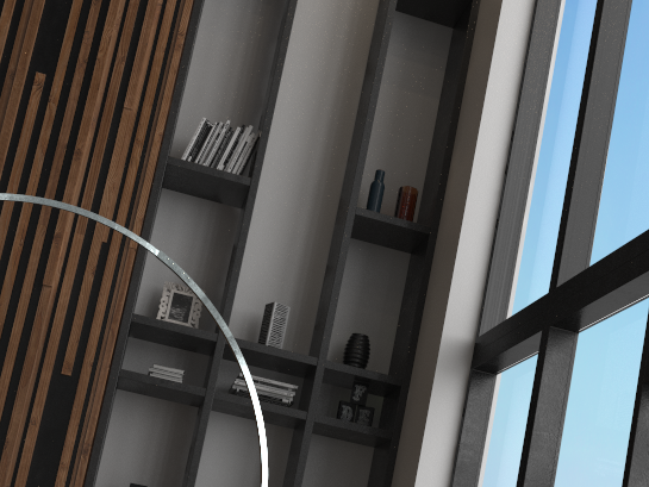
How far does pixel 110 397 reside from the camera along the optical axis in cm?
491

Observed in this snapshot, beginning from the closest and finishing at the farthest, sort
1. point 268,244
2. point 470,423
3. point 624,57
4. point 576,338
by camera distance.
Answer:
point 576,338 → point 624,57 → point 470,423 → point 268,244

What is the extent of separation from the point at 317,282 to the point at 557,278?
71.1 inches

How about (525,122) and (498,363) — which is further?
(525,122)

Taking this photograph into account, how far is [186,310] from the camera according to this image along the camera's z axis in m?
5.32

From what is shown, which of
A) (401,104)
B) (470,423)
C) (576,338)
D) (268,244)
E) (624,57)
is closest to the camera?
(576,338)

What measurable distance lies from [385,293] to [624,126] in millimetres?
1873

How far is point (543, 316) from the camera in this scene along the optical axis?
4147 mm

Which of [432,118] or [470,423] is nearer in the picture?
[470,423]

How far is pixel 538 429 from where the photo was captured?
12.8 feet

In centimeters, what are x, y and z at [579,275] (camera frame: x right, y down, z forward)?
(94, 12, 391)

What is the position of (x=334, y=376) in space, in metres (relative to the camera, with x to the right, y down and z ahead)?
(0.05, 0.67, 5.32)

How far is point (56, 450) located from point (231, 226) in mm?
1603

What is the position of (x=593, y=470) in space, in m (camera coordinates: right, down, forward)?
(0.93, 0.78, 3.54)

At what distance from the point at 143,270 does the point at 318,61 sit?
5.10ft

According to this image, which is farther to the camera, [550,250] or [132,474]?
[132,474]

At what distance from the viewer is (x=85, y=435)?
15.4ft

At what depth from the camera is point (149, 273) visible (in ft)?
18.0

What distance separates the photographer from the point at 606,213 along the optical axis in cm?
411

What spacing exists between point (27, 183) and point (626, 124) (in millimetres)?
2666

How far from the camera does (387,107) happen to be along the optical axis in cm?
606

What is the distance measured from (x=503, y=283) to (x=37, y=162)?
2.25 meters

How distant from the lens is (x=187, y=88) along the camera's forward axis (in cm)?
584
